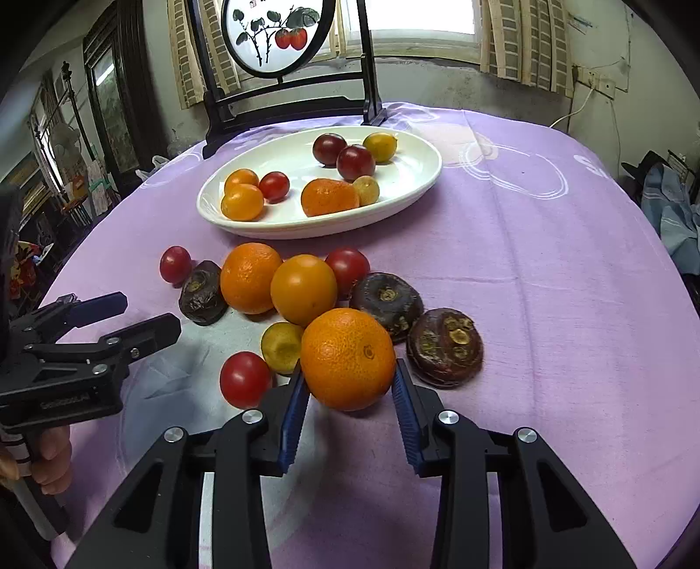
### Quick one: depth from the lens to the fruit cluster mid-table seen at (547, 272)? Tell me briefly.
Maybe 16.4 cm.

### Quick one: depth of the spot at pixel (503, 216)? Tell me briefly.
Maybe 20.8 cm.

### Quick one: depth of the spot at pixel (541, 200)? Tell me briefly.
Maybe 21.7 cm.

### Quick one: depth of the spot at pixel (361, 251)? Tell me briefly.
Maybe 20.0 cm.

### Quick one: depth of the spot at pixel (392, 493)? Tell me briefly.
Maybe 9.8 cm.

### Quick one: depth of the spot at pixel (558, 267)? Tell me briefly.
Maybe 16.4 cm.

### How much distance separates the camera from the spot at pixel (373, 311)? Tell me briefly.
Maybe 14.2 cm.

